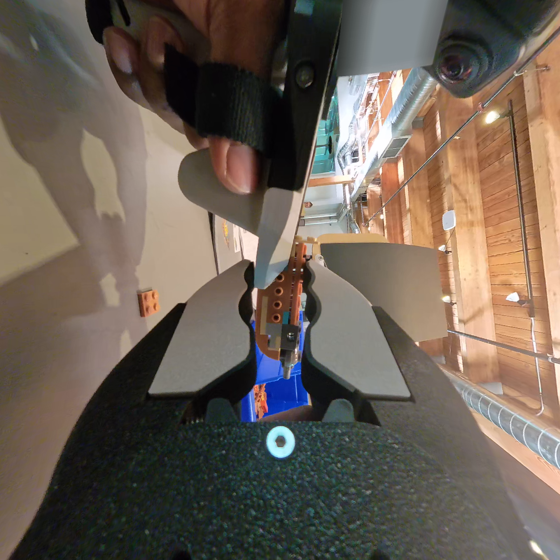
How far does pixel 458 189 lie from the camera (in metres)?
3.23

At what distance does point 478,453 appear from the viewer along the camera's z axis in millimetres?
52

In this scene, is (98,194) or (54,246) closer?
(54,246)

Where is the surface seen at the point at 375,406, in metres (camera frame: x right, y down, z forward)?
(0.025, 0.032, 0.060)

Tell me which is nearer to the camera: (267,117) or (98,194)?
(267,117)

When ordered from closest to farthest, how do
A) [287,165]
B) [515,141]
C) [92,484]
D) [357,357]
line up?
[92,484], [357,357], [287,165], [515,141]

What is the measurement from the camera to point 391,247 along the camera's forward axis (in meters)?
0.69

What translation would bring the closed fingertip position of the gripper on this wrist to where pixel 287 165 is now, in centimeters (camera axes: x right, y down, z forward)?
(0.3, -3.7, -4.9)

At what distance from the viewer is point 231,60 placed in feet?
0.28

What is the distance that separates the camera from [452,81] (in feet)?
0.40

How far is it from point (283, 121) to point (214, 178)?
0.04 metres

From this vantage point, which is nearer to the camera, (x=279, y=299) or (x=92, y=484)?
(x=92, y=484)

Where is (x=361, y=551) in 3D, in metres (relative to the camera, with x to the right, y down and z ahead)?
(0.013, 0.043, 0.037)

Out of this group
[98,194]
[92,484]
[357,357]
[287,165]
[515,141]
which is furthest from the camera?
[515,141]

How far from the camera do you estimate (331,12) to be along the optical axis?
0.247 ft

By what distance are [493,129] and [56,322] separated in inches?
173.13

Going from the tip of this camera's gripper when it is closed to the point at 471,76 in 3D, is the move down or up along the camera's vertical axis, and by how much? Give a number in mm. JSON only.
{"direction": "up", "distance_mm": 88}

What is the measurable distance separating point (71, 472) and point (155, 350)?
3.1 cm

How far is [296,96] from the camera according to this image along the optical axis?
83 millimetres

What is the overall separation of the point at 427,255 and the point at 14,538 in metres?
0.89

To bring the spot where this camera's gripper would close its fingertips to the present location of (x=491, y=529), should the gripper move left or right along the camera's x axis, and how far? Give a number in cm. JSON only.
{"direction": "right", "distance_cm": 3.6}

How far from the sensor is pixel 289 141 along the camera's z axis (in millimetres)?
91

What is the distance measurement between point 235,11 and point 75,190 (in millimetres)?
104

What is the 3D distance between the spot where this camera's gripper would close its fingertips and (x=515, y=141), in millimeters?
3822

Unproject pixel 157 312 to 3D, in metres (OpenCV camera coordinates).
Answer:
(-0.090, 0.024, 0.173)

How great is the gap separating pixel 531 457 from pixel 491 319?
156.6 cm

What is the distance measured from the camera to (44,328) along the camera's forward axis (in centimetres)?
9.7
